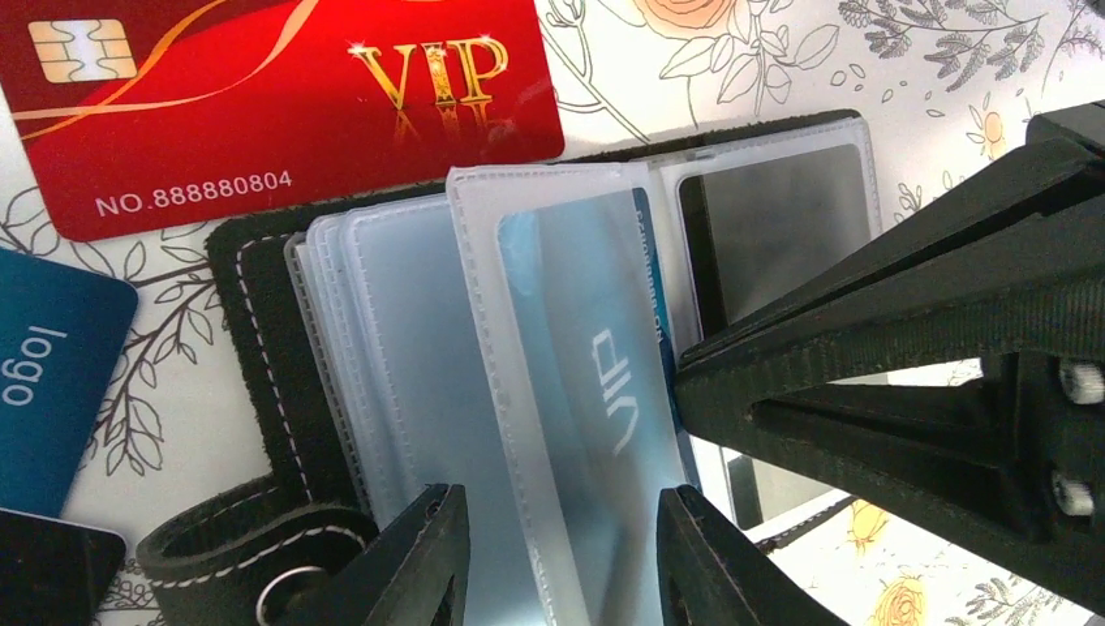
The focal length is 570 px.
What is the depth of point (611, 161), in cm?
12.2
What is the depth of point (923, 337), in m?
0.085
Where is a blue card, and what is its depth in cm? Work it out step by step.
Position in the image: (67, 309)
Edges: (68, 268), (68, 489)
Size in pixels = 489 - 268 = 221 px
Physical size ≈ 3.3 cm
Distance = focal length · physical size / size in pixels = 570 · 3.3 / 221 = 8.5 cm
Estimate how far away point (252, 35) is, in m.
0.090
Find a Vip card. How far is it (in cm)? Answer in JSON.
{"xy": [205, 110], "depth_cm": 8.8}
